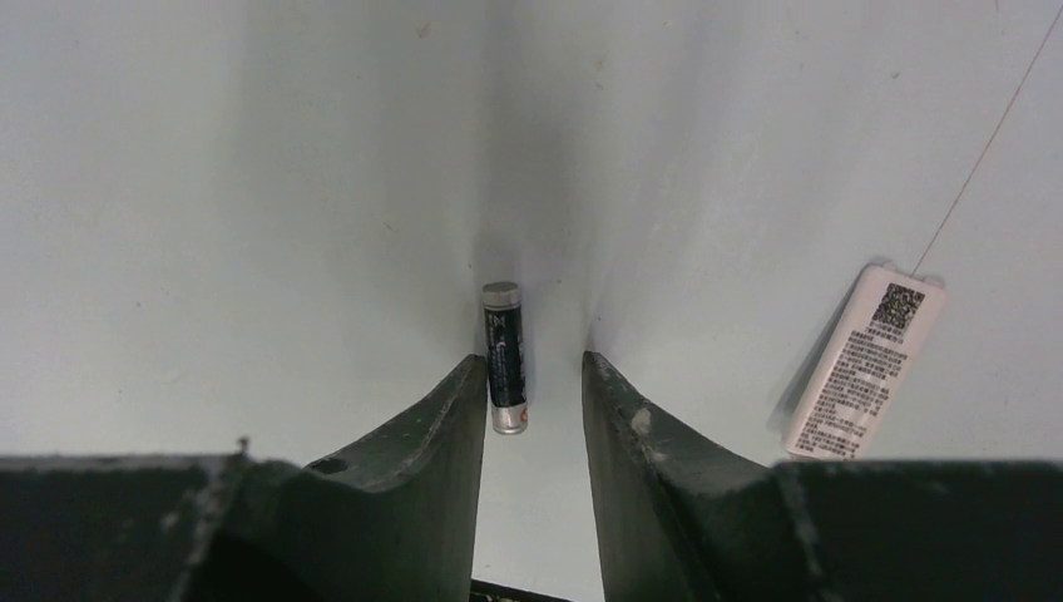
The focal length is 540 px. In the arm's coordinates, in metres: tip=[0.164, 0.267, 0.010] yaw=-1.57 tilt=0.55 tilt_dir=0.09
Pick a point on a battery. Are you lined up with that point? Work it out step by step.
Battery: at (503, 326)
Where the gripper would land: (534, 362)
Offset right in the image ≈ -0.008 m
Offset up in the image ≈ 0.013 m
Image right, in the arm's axes = (cos(yaw), sin(yaw)) = (cos(-1.57), sin(-1.57)) = (0.001, -1.000)
Image up, in the arm's axes = (-sin(yaw), cos(yaw)) = (1.000, 0.001)
Move = offset right × image right + offset up × image up = -0.008 × (0.001, -1.000) + 0.013 × (1.000, 0.001) = (0.013, 0.008) m
Goal = tip + move = (0.164, 0.267) + (0.013, 0.008) = (0.177, 0.275) m
Distance to move = √(0.013² + 0.008²) = 0.015 m
Lined up (within 0.02 m)? 0.015 < 0.02, so yes
